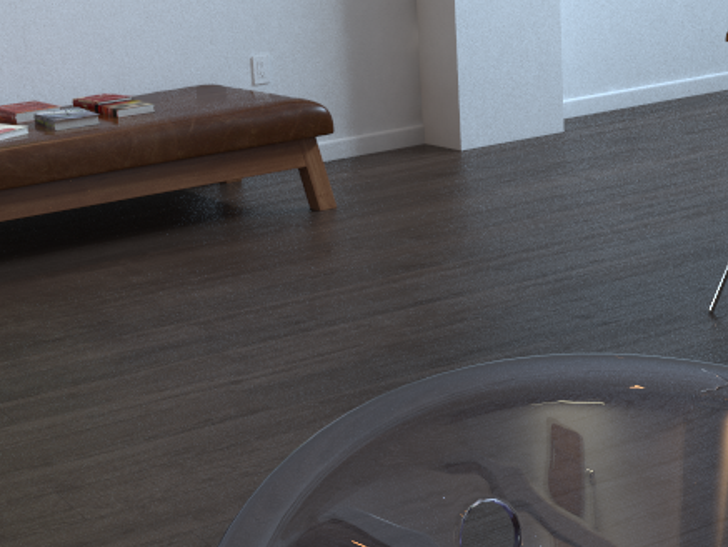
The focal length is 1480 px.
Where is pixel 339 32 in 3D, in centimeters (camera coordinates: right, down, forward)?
(-12, -111, 679)

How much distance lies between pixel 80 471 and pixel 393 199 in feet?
9.34

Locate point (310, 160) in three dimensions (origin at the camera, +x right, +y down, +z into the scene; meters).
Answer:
(-0.21, -0.44, 5.82)

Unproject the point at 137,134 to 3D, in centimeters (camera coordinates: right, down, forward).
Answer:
(-83, -51, 536)

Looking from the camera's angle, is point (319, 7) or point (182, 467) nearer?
point (182, 467)

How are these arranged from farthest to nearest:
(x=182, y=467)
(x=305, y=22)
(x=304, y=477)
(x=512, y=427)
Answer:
(x=305, y=22) → (x=182, y=467) → (x=512, y=427) → (x=304, y=477)

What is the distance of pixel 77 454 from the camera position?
3442mm

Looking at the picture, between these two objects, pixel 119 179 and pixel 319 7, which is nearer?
pixel 119 179

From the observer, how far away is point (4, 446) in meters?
3.51

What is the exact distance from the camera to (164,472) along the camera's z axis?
331 cm

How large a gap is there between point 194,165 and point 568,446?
191 inches

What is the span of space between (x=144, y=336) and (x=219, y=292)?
47 centimetres

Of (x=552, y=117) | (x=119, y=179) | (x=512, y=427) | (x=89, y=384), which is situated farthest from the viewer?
(x=552, y=117)

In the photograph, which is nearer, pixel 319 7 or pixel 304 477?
pixel 304 477

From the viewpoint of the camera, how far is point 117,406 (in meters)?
3.75

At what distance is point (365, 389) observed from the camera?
3.79 metres

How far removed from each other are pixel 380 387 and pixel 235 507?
0.78m

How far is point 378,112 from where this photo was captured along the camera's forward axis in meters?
6.99

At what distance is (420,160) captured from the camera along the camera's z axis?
6.73m

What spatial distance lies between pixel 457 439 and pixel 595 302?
3.74 metres

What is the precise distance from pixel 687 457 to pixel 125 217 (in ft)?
17.3

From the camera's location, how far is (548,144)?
693cm

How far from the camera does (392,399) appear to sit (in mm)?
732
